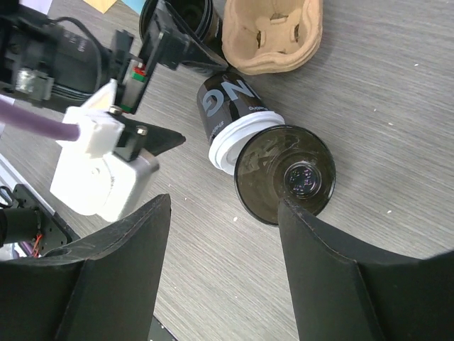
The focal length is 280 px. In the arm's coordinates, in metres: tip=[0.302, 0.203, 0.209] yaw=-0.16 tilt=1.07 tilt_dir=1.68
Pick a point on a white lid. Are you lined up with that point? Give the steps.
White lid: pixel (228, 145)
Where the gripper would land, going straight down: (298, 207)
Error right in the image ≈ -0.050 m
Error up in the image ≈ 0.059 m
Image right, in the arm's axes = (cos(yaw), sin(yaw)) = (cos(-0.16), sin(-0.16)) = (0.987, -0.159)
Image up, in the arm's axes = (-sin(yaw), cos(yaw)) = (0.159, 0.987)
Move = error right × image right + error up × image up = -0.050 × (0.987, -0.159) + 0.059 × (0.159, 0.987) = (-0.040, 0.066) m
Target = tip + move = (0.302, 0.203) + (-0.040, 0.066) = (0.262, 0.269) m
Distance to move = √((-0.040)² + 0.066²) = 0.077 m
Lined up (within 0.02 m)? 0.077 ≥ 0.02, so no
